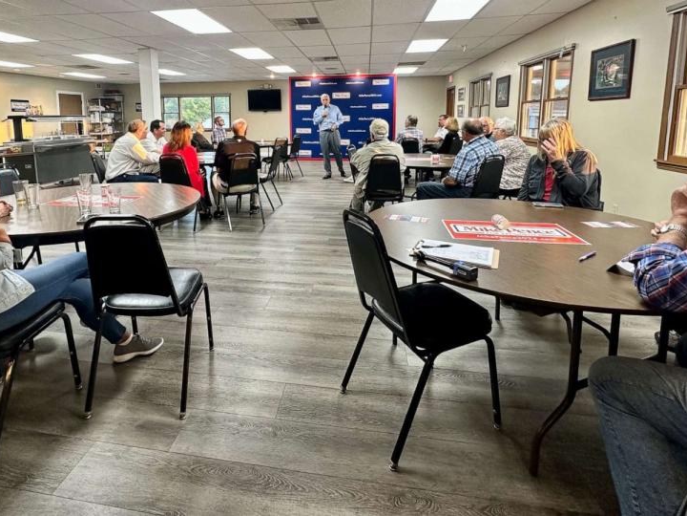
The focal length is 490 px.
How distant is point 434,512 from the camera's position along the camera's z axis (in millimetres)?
1551

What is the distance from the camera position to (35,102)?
13675mm

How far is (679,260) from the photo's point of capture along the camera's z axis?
4.07ft

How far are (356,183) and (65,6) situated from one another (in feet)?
13.0

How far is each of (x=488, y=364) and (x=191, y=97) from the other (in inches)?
631

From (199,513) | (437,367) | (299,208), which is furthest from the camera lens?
(299,208)

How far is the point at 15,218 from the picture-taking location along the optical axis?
2363 millimetres

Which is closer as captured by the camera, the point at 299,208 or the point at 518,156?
the point at 518,156

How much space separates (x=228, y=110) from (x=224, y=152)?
36.8 ft

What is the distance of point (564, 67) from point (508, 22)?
1021 mm

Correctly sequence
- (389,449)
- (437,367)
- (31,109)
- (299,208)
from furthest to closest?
(31,109)
(299,208)
(437,367)
(389,449)

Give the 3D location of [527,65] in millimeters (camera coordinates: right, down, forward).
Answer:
(2950, -3094, 7943)

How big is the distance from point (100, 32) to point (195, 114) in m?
9.56

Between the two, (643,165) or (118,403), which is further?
(643,165)

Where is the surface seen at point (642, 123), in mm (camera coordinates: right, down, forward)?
(2959, -1328, 4918)

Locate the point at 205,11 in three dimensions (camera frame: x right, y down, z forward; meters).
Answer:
(-1.72, -3.07, 6.05)

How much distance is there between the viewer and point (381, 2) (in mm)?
5779

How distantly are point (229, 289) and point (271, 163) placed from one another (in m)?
3.92

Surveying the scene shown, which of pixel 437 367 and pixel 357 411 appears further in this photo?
pixel 437 367

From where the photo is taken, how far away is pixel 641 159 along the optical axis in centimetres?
493

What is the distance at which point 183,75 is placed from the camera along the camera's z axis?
1385 centimetres

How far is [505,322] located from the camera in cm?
304

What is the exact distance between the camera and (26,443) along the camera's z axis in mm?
1830
